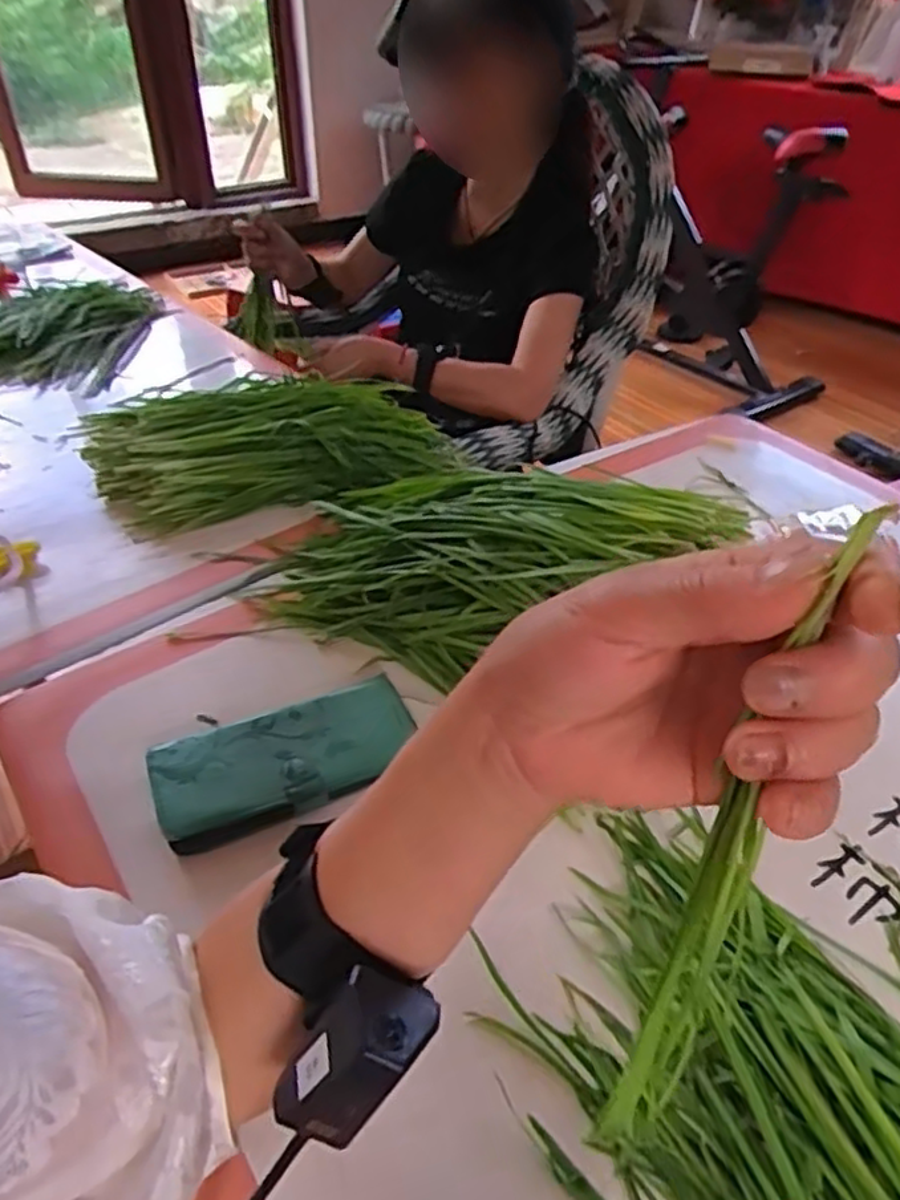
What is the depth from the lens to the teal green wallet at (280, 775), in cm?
49.8
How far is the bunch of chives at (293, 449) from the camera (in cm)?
78.4
